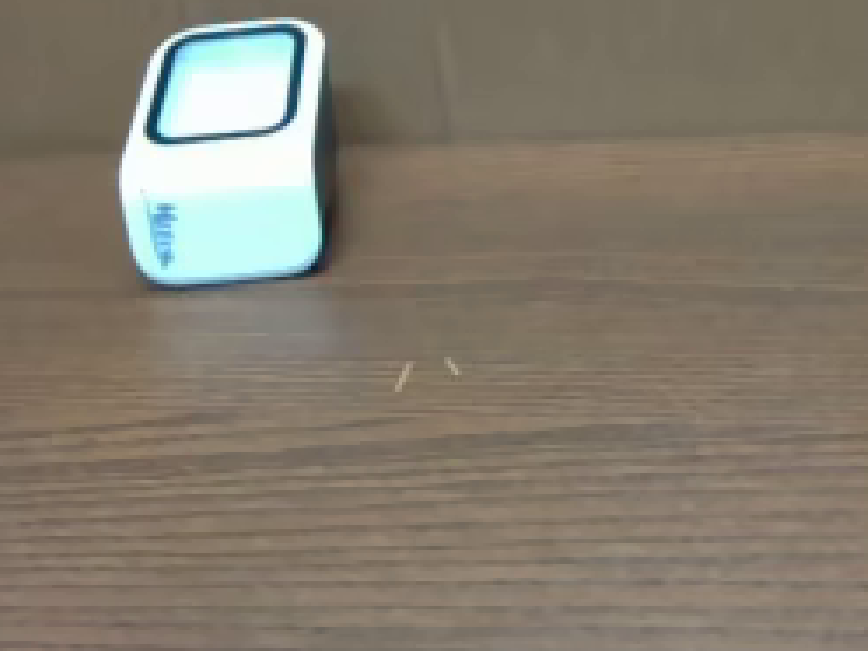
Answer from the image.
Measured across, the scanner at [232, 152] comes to four inches.
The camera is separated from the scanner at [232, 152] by twenty inches.
